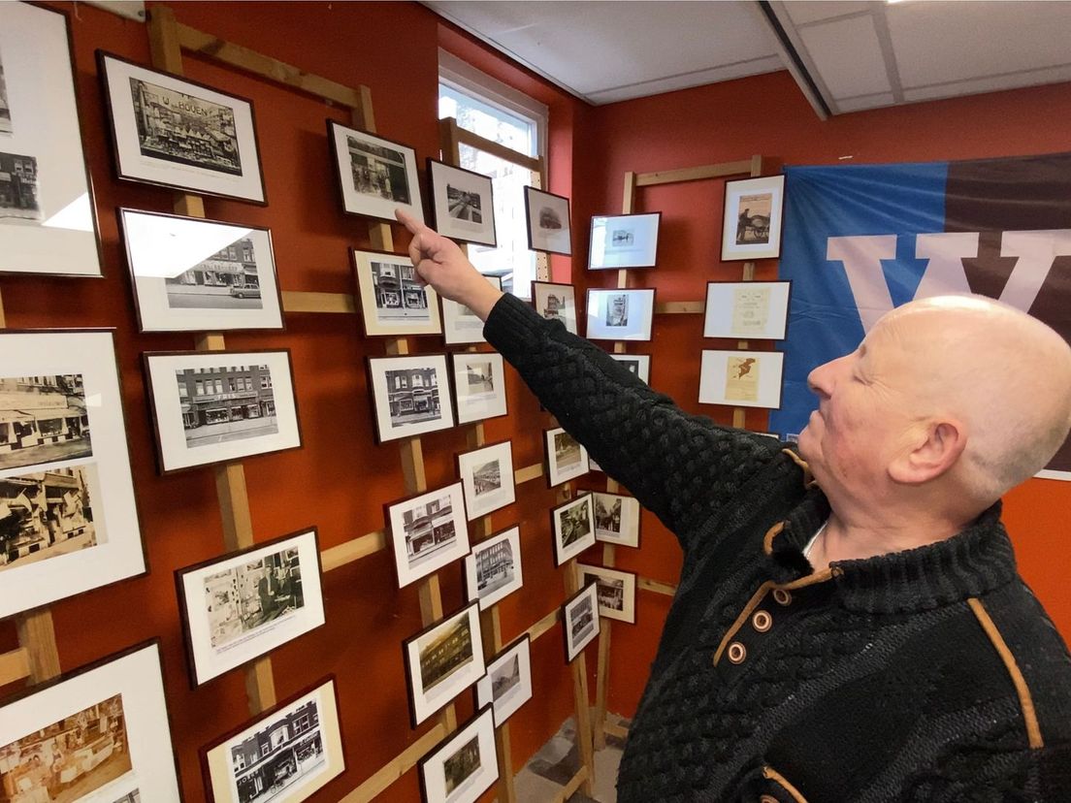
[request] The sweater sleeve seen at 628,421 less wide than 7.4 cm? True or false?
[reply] False
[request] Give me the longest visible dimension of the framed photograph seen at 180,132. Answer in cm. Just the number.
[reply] 35
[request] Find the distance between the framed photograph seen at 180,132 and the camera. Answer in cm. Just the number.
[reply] 131
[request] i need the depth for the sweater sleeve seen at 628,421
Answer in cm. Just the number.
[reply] 117
